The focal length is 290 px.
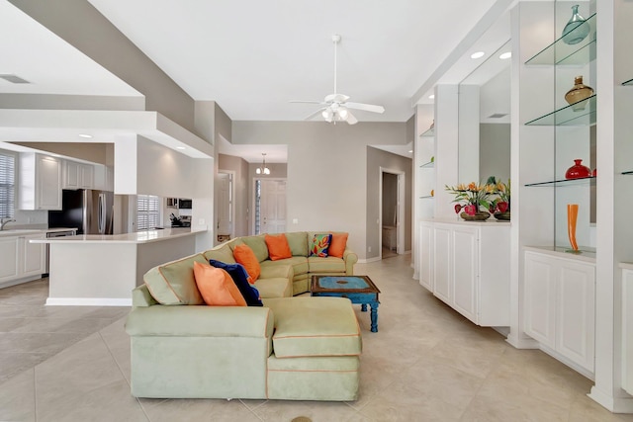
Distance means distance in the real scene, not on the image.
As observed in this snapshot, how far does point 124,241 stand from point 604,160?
4.77 metres

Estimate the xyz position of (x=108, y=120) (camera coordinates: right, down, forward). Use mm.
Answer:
(-2568, -1122, 3559)

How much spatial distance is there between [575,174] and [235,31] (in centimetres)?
364

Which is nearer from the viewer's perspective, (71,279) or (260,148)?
(71,279)

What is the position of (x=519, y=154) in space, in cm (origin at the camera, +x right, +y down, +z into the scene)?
(188, -52, 267)

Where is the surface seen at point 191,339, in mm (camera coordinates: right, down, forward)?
(-801, 823, 1847)

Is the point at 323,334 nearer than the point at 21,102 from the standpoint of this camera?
Yes

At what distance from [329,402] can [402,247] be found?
21.8 ft

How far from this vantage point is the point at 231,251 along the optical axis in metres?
3.38

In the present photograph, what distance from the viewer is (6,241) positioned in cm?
454

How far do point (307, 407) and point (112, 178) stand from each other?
7.37 metres

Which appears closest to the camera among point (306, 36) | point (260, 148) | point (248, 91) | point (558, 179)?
point (558, 179)

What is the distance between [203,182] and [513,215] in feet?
16.2

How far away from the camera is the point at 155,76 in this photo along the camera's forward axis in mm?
4113

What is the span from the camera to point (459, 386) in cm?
208

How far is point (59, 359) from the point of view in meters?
2.45

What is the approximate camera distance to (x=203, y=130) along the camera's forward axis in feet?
18.0

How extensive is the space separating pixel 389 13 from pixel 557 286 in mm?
2967

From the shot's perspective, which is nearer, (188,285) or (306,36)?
(188,285)

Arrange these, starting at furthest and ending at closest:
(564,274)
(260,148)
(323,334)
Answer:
(260,148) > (564,274) > (323,334)

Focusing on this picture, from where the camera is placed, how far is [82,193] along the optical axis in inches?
231

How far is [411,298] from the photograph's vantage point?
13.6ft

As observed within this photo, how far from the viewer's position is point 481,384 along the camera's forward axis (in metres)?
2.10
